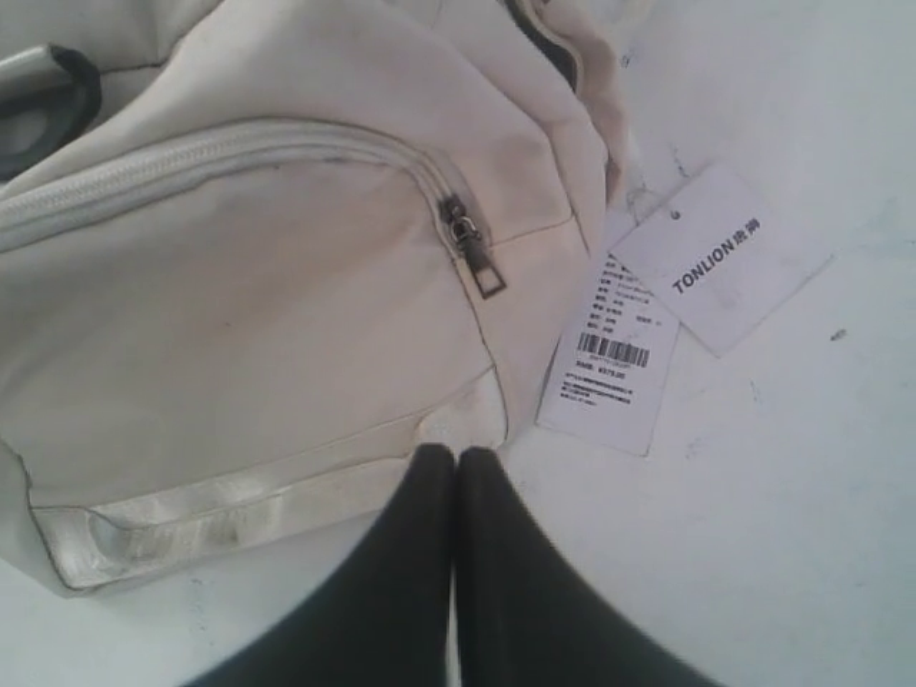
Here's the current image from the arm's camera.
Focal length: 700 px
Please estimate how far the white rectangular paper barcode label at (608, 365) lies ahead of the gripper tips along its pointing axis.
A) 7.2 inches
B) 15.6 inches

A) 7.2 inches

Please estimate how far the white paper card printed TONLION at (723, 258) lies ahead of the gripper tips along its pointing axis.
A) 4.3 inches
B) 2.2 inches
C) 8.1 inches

C) 8.1 inches

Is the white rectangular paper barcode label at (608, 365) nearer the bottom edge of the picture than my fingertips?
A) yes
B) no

B) no

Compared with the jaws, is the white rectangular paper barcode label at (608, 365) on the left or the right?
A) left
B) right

B) right

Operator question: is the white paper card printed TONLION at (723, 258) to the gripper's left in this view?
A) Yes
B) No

B) No

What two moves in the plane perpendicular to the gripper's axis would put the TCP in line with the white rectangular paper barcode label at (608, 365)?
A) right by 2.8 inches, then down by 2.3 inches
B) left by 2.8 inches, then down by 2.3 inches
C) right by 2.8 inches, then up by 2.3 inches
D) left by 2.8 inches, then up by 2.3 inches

A) right by 2.8 inches, then down by 2.3 inches

